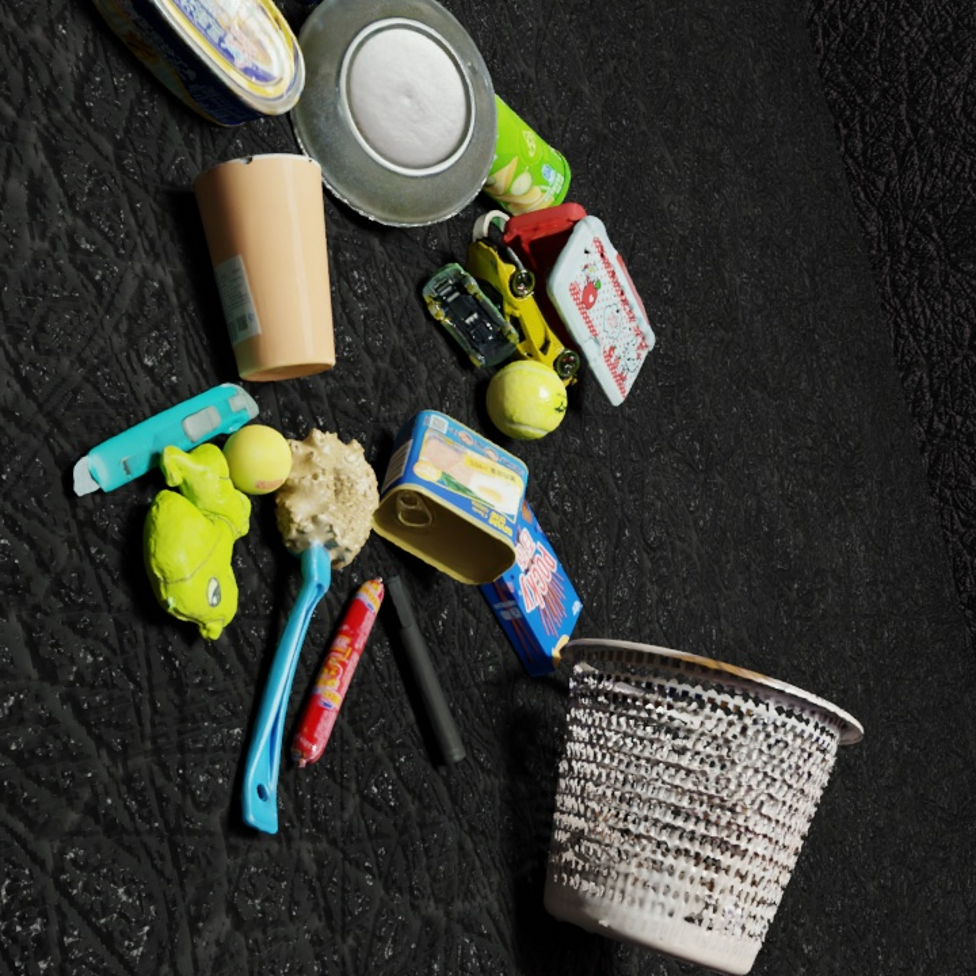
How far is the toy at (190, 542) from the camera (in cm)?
66.7
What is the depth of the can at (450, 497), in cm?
85.9
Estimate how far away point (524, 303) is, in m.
1.014
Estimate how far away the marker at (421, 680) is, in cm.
82.7
